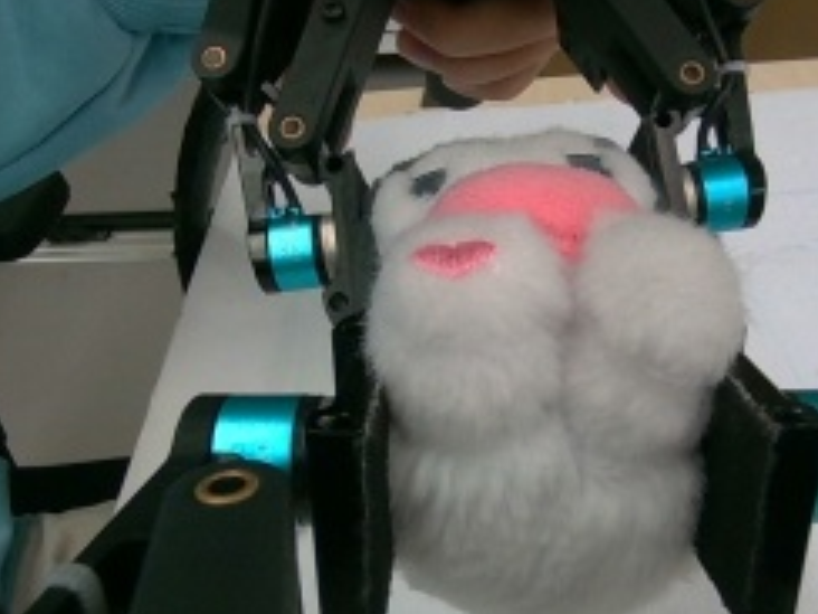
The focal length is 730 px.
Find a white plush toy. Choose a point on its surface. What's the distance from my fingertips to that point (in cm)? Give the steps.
Where the fingertips would meet: pixel (514, 376), depth ≈ 11.2 cm
White plush toy: pixel (558, 313), depth ≈ 7.5 cm
Forward = object depth - fingertip depth = 7.5 - 11.2 = -3.7 cm
Right of the fingertips ≈ 0.1 cm
Down from the fingertips ≈ -0.9 cm
Total distance = √(forward² + right² + down²) = √((-3.7)² + 0.1² + (-0.9)²) = 3.8 cm
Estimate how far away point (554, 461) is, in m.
0.076
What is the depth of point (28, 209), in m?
0.462
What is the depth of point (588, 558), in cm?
8.0
